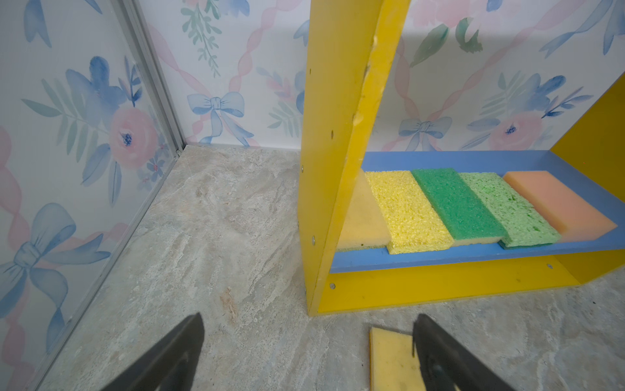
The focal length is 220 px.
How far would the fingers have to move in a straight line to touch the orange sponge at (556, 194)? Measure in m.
0.400 m.
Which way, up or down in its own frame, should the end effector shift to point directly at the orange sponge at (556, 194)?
Down.
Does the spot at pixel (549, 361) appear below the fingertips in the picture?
Yes.
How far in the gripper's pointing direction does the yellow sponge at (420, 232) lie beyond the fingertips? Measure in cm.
15.0 cm.
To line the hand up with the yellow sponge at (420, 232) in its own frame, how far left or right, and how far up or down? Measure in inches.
5.3 in to the right / 2.3 in down.
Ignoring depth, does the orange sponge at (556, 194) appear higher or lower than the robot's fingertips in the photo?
Higher.
